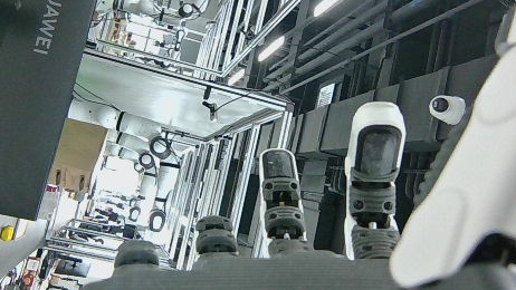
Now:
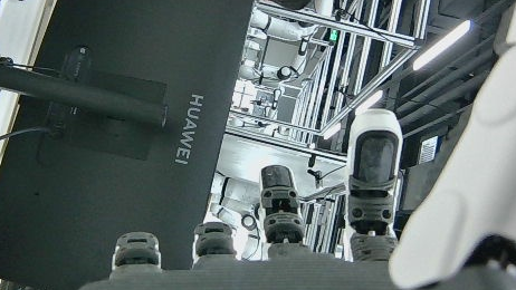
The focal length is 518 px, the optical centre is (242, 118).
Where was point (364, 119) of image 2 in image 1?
moved
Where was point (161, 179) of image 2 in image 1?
[17, 69]
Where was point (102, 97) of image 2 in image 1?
out of view
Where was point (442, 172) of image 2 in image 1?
on the gripper
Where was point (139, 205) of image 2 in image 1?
out of view
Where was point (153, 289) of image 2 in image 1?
on the gripper
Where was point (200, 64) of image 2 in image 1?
out of view
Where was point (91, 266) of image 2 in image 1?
out of view
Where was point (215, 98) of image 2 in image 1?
out of view
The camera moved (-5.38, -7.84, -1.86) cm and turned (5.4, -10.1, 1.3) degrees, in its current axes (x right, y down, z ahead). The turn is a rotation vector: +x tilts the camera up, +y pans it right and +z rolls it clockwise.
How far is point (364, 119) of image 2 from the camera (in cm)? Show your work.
Match in image 1: it moved, so can't triangulate
Depth ≈ 20.6 cm
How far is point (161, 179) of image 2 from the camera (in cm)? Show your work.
Match in image 1: (17, 69)
Lens distortion: small
Without the rotation = (17, 69) rotated by (-5.4, 10.1, -1.3) degrees = (119, 123)
Disparity in y = 123 - 179 = -56 px
Pixels from centre = 123 - 118 = 5 px
Depth = (focal length * move down - pixels from centre * move ahead) / disparity = (518 * (-7.84) - 5 * (-1.86)) / (-56) = (-4061.12 - (-9.3)) / (-56) = -4051.82 / (-56) = 72.4 cm
